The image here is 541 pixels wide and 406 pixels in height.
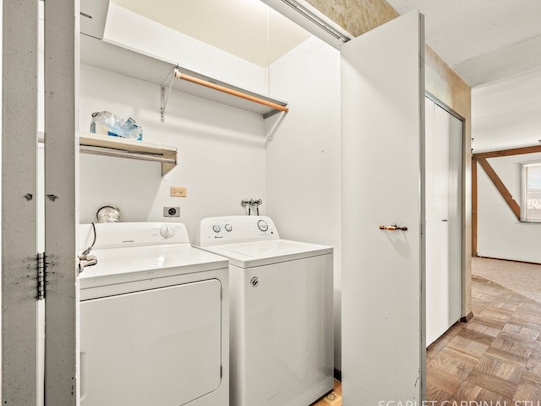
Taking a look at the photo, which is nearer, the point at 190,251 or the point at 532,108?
the point at 190,251

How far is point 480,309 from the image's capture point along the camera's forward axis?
126 inches

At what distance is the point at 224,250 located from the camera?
1727mm

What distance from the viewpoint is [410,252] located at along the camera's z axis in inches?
52.1

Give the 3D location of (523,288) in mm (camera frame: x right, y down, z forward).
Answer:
(3689, 1251, 3983)

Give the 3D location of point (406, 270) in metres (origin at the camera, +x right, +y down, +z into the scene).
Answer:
(0.67, 0.34, 1.34)

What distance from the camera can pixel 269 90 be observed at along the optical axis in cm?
259

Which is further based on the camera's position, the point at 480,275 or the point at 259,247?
the point at 480,275

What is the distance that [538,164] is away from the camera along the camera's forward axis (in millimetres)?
5660

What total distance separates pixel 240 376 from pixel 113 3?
2435 millimetres

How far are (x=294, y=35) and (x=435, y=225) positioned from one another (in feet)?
6.62

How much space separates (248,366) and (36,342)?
1.11 meters

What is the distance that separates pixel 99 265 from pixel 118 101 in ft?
3.80

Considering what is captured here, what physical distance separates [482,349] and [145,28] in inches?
145

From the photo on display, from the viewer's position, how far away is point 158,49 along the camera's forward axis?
6.42ft

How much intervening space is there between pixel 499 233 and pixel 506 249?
359 millimetres

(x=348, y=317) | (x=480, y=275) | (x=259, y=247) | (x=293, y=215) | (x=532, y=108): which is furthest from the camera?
(x=480, y=275)

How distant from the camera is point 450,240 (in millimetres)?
2631

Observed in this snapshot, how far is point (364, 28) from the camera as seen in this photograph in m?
1.64

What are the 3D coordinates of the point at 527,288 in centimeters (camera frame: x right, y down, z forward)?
(374, 125, 398)

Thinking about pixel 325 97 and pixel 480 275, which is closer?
pixel 325 97

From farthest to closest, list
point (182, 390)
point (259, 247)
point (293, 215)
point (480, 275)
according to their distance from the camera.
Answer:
1. point (480, 275)
2. point (293, 215)
3. point (259, 247)
4. point (182, 390)

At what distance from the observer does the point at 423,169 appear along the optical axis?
51.6 inches
